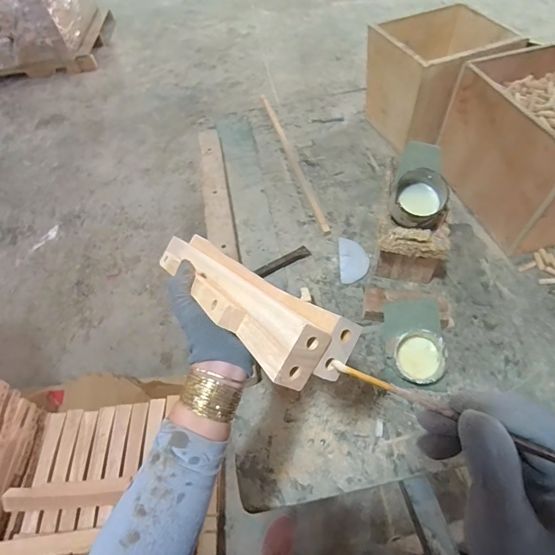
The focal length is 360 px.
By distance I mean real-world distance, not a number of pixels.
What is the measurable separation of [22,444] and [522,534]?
1.374 meters

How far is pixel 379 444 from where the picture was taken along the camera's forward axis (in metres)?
0.560

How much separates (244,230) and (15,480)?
105.1cm

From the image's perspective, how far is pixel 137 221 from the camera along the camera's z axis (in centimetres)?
201.3

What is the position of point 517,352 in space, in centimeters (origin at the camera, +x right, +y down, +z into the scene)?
(41.1, 12.9, 61.8)

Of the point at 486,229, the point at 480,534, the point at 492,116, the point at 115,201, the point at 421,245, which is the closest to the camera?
the point at 480,534

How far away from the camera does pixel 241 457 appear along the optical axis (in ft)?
1.848

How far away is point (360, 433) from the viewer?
56.8 cm

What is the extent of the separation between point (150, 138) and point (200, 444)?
102.99 inches

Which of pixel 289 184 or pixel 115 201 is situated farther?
pixel 115 201

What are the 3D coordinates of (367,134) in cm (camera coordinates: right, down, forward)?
(25.0, -39.7, 99.8)

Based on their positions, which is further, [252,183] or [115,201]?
[115,201]

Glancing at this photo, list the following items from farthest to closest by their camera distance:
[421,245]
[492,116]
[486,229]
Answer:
[486,229], [492,116], [421,245]

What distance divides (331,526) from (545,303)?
37.18 inches

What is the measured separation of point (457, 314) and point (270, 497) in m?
0.452

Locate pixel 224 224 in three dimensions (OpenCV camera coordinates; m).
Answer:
(-0.114, -0.115, 0.777)

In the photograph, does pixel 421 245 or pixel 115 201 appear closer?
pixel 421 245

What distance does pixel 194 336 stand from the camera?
0.341 metres

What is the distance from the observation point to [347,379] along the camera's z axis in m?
0.618

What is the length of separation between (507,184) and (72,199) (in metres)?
2.297

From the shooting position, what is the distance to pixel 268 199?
2.857ft

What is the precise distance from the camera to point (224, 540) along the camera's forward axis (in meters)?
1.166

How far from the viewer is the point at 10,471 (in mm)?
1071
